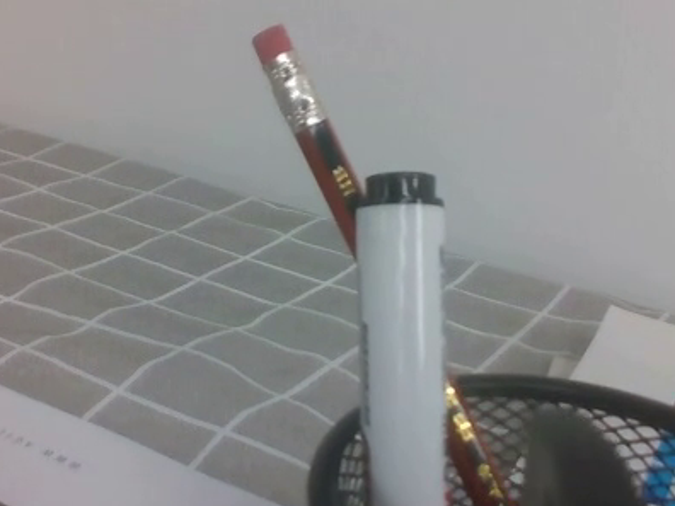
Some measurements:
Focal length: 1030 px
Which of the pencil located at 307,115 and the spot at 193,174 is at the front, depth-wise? the pencil located at 307,115
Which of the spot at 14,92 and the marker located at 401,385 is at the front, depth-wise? the marker located at 401,385
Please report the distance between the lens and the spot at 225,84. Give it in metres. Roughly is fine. 0.61m
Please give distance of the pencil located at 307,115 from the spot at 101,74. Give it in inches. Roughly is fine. 19in
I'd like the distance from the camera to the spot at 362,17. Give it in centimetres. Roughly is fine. 55cm
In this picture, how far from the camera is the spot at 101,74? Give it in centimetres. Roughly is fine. 65cm
